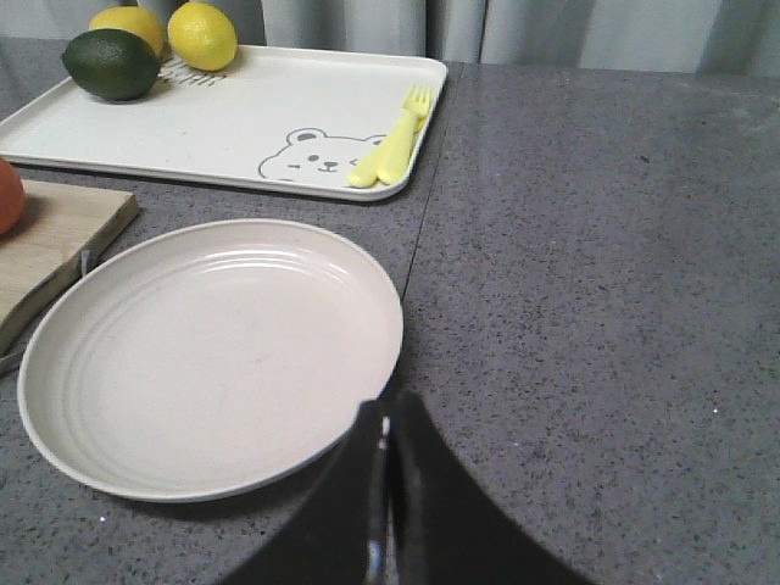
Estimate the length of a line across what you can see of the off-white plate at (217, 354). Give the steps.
True size ~ 19.1 cm
Opposite edges: (23, 423), (398, 298)
Apparent size = sqrt((398 - 23)**2 + (423 - 298)**2) = 395 px
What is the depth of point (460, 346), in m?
0.344
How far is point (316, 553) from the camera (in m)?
0.066
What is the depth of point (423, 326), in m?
0.358
